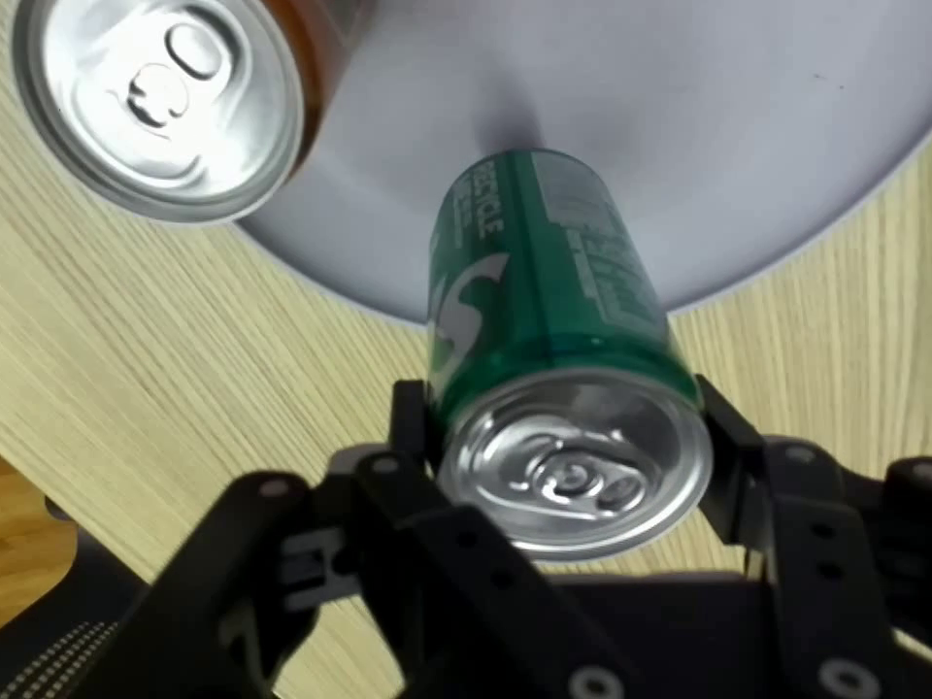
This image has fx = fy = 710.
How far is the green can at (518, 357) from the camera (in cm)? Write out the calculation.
Physical size ≈ 5.0 cm
Edge pixels: (430, 367), (674, 342)
Size in the image = √((674 − 430)² + (367 − 342)²) = 245 px
Depth = focal length × physical size ÷ size in the image = 710 × 5.0 ÷ 245 = 14.5 cm
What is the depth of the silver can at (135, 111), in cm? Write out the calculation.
Physical size ≈ 5.5 cm
Edge pixels: (26, 111), (321, 111)
Size in the image = 321 − 26 = 295 px
Depth = focal length × physical size ÷ size in the image = 710 × 5.5 ÷ 295 = 13.2 cm
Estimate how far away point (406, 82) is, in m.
0.228
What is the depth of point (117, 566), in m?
0.825
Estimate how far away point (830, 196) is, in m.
0.239
